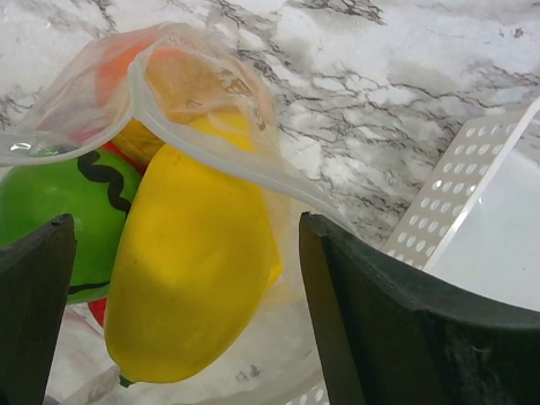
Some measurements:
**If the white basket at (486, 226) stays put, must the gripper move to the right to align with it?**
Yes.

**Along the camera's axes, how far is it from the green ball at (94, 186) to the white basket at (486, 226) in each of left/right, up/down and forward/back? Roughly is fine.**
Right: 27 centimetres; down: 4 centimetres; forward: 14 centimetres.

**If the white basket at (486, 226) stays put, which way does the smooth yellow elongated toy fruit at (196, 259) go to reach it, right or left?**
Right.

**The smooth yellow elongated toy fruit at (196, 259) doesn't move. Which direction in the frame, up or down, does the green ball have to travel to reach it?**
Down.

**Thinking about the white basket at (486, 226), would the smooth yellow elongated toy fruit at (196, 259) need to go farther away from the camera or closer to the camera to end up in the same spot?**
Farther.

